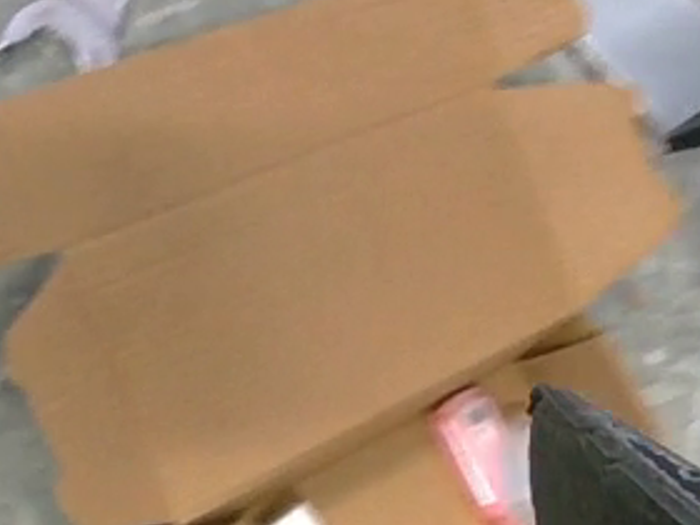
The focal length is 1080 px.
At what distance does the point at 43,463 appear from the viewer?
363 mm

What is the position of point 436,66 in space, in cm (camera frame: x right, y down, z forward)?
(2.9, -6.9, 38.5)

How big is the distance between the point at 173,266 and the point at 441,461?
0.151 meters

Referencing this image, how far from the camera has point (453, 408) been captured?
416 millimetres

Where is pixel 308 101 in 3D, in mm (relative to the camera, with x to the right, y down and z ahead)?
(-15, -53, 359)

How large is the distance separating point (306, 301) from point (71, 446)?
0.306ft

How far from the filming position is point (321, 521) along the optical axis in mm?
397

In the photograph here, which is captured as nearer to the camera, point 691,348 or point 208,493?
point 208,493

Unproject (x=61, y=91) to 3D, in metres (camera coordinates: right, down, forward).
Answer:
(-0.088, -0.052, 0.323)

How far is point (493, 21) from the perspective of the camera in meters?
0.397

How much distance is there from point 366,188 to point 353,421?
78 mm

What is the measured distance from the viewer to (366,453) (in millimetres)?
412

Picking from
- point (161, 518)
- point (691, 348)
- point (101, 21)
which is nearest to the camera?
point (161, 518)

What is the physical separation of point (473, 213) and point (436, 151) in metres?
0.026

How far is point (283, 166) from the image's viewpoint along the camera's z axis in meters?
0.351

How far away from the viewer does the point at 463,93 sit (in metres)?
0.390

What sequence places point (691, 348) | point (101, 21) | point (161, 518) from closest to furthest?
point (161, 518) → point (101, 21) → point (691, 348)

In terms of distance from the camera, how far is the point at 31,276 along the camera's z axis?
1.235ft

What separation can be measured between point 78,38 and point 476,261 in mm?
168

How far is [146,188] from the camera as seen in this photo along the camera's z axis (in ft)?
1.075

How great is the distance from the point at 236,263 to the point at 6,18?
14.2 centimetres

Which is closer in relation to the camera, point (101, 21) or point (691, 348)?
point (101, 21)
